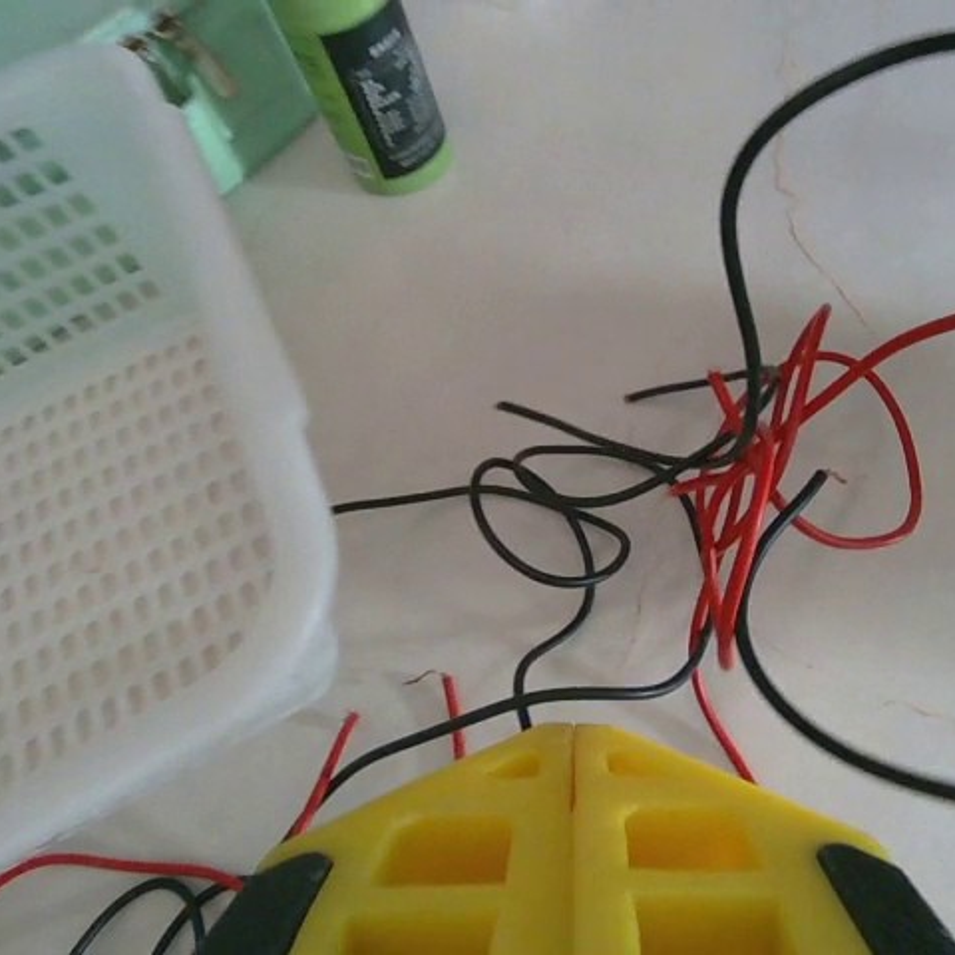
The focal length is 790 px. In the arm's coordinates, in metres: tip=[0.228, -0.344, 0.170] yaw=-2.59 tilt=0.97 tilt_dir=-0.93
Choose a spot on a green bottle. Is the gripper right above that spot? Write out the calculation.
Green bottle: at (355, 48)
Spot straight below the gripper: (648, 854)
Offset right in the picture ≈ -0.091 m
Offset up in the picture ≈ 0.278 m
Picture right, in the arm's axes = (cos(yaw), sin(yaw)) = (cos(-2.59), sin(-2.59)) = (-0.852, -0.524)
Picture up, in the arm's axes = (-sin(yaw), cos(yaw)) = (0.524, -0.852)
Move = offset right × picture right + offset up × picture up = -0.091 × (-0.852, -0.524) + 0.278 × (0.524, -0.852) = (0.223, -0.189) m
Goal = tip + move = (0.228, -0.344) + (0.223, -0.189) = (0.451, -0.533) m
Distance to move = √(0.223² + (-0.189)²) = 0.292 m
Lined up (within 0.02 m)? 0.292 ≥ 0.02, so no
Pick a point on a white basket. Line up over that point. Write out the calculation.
White basket: at (130, 546)
Spot straight below the gripper: (648, 854)
Offset right in the picture ≈ -0.187 m
Offset up in the picture ≈ 0.108 m
Picture right, in the arm's axes = (cos(yaw), sin(yaw)) = (cos(-2.59), sin(-2.59)) = (-0.852, -0.524)
Picture up, in the arm's axes = (-sin(yaw), cos(yaw)) = (0.524, -0.852)
Move = offset right × picture right + offset up × picture up = -0.187 × (-0.852, -0.524) + 0.108 × (0.524, -0.852) = (0.216, 0.006) m
Goal = tip + move = (0.228, -0.344) + (0.216, 0.006) = (0.444, -0.338) m
Distance to move = √(0.216² + 0.006²) = 0.216 m
Already lined up (within 0.02 m)? 0.216 ≥ 0.02, so no
